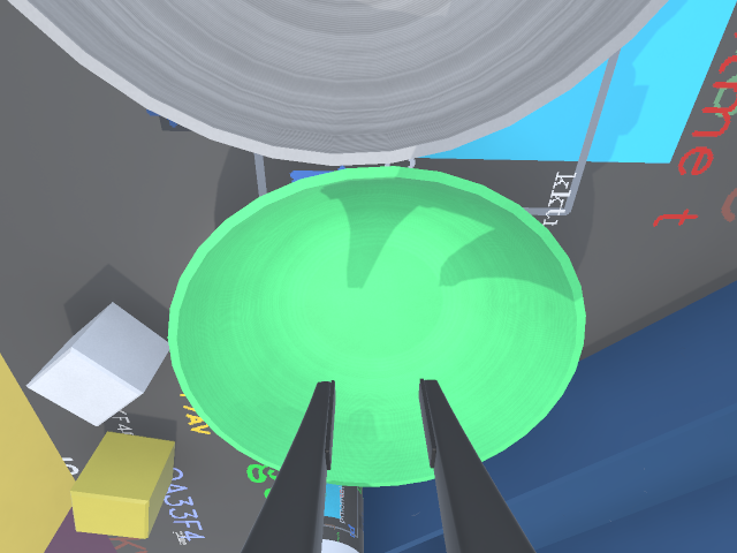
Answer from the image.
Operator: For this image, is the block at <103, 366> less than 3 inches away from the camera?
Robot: No
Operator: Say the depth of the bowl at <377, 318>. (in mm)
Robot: 186 millimetres
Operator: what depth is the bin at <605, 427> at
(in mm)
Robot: 179 millimetres
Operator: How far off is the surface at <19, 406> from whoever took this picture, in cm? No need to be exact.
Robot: 60 centimetres
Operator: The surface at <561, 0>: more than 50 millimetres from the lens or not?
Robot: Yes
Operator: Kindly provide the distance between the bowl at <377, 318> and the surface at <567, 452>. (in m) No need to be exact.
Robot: 0.11 metres
